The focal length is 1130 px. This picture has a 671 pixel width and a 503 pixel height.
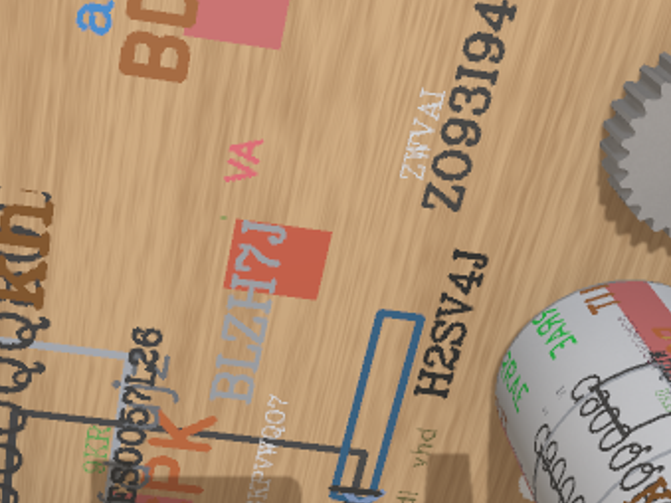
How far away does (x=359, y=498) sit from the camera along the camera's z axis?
0.913 ft

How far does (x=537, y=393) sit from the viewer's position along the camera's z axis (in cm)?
24.0

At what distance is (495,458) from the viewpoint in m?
0.278

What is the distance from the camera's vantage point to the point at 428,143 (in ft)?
0.782

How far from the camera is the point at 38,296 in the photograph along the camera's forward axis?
9.57 inches
